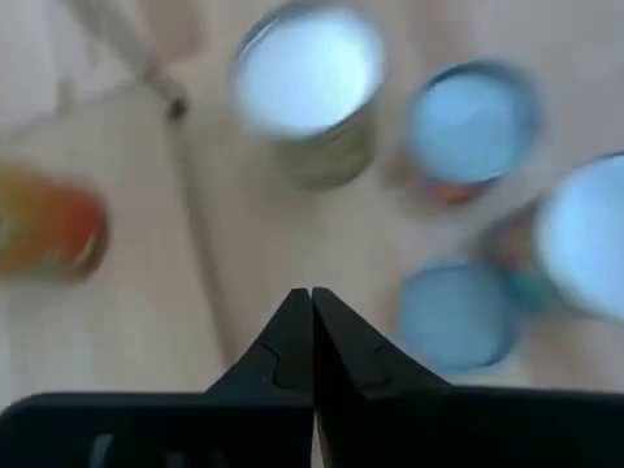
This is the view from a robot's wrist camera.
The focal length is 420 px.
left/right distance from the fingertips to the can seen at (310,56)
Answer: Right by 1.1cm.
Ignoring left-right and up-down, how far ahead of the fingers along the tool axis is the can seen at (310,56)?
a: 22.7cm
b: 82.2cm
c: 12.0cm
d: 43.2cm
Answer: c
In the wrist camera's image, what's the vertical gap between the can seen at (310,56) and the gripper's pointing direction?
a: up by 6.6cm
b: down by 6.6cm
Answer: a
